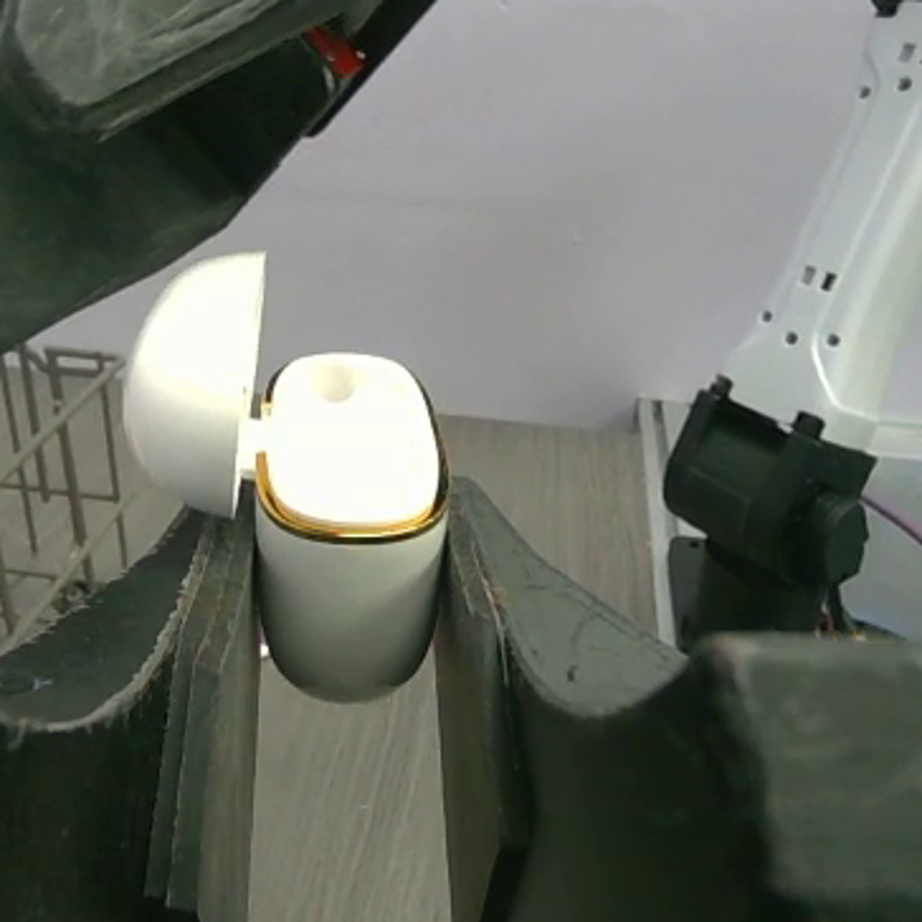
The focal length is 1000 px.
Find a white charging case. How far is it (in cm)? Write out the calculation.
Position in the image: (338, 449)
Edge pixels: (180, 277), (429, 644)
Apparent size = √((429 - 180)² + (644 - 277)²) = 443 px
Physical size ≈ 5.7 cm
Depth = focal length × physical size / apparent size = 1000 × 5.7 / 443 = 12.9 cm
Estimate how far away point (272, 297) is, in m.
0.82
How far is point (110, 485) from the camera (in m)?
0.68
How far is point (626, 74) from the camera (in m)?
0.71
